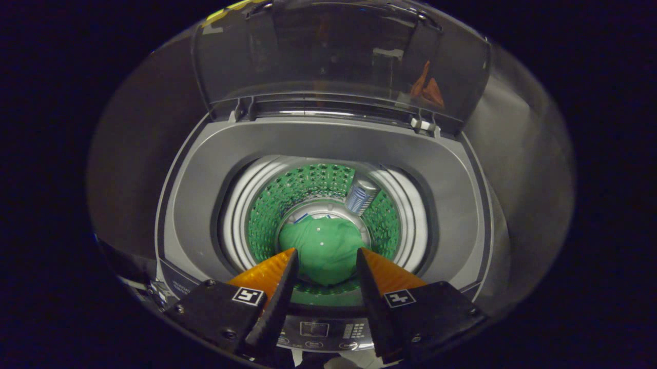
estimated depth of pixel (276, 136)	0.183 m
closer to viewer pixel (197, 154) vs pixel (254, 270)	pixel (254, 270)
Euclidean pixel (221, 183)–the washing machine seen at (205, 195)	0.036 m
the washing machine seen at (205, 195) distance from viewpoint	0.170 m
